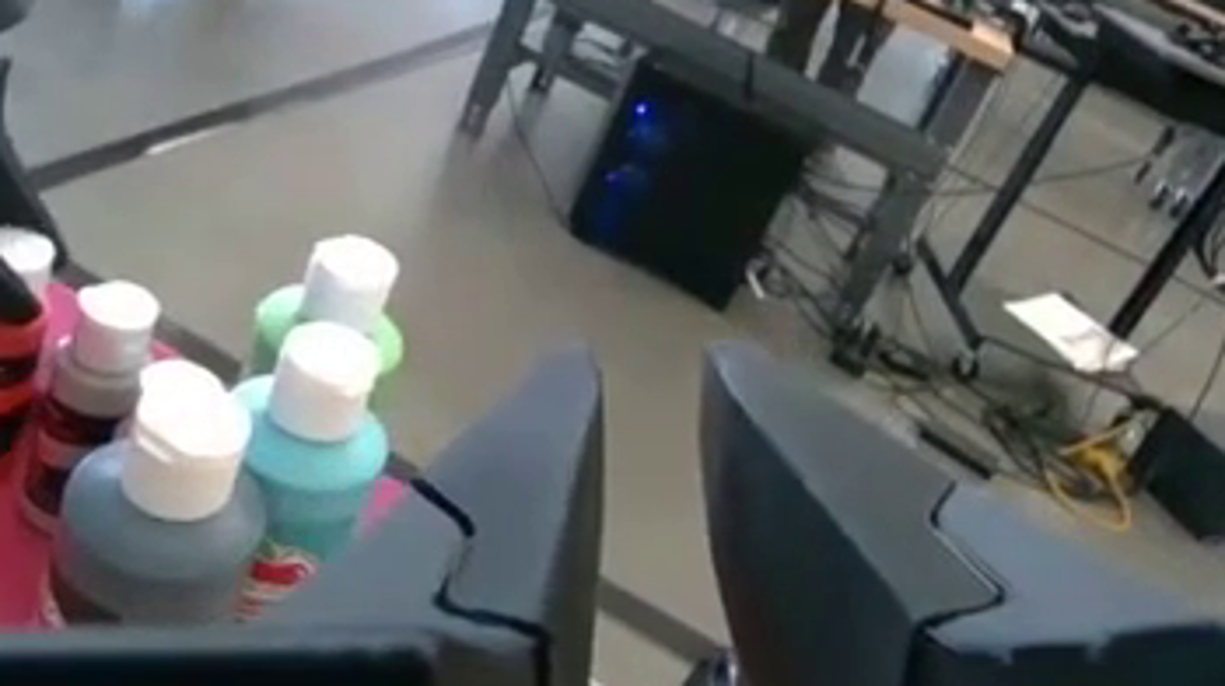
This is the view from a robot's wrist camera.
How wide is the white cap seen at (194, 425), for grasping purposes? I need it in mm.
27 millimeters
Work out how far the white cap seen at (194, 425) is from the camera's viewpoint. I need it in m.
0.271 meters
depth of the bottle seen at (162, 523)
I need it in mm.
272 millimeters
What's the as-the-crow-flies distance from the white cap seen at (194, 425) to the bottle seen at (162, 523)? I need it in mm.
25 millimeters
